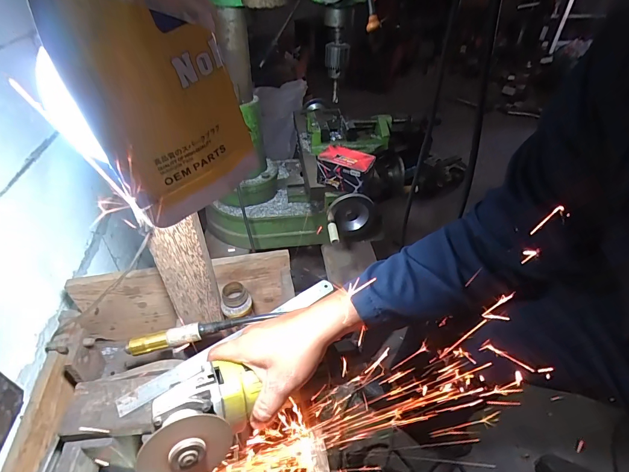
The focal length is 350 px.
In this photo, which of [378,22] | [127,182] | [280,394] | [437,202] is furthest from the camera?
[437,202]

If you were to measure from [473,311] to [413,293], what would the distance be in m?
0.089

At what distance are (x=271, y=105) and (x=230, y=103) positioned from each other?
1.087 m

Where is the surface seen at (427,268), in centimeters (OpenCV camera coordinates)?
(12.6, 3.7, 39.2)

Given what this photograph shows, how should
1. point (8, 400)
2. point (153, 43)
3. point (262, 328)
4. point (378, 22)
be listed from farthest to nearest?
point (378, 22)
point (8, 400)
point (262, 328)
point (153, 43)

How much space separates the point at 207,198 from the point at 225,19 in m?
0.566

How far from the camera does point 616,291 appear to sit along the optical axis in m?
0.379

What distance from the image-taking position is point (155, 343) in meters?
0.515

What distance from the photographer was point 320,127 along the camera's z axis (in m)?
0.824

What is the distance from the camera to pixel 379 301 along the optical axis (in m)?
0.375

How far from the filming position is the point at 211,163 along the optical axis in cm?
18.6

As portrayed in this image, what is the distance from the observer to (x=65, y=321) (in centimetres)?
58.4

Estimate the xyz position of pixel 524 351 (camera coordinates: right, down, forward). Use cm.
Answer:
(25.2, 13.8, 42.2)

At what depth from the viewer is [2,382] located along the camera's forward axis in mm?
439

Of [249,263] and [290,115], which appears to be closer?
[249,263]

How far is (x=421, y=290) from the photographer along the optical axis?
39.0 cm

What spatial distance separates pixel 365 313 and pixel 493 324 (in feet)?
0.560

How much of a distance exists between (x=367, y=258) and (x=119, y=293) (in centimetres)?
52.1

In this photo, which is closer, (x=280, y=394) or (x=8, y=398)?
(x=280, y=394)

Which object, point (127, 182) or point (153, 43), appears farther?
point (127, 182)

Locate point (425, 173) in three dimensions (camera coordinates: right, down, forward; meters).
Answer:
(0.500, -0.283, 1.581)

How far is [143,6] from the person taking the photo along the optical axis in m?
0.137

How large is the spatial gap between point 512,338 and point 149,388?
45.3cm
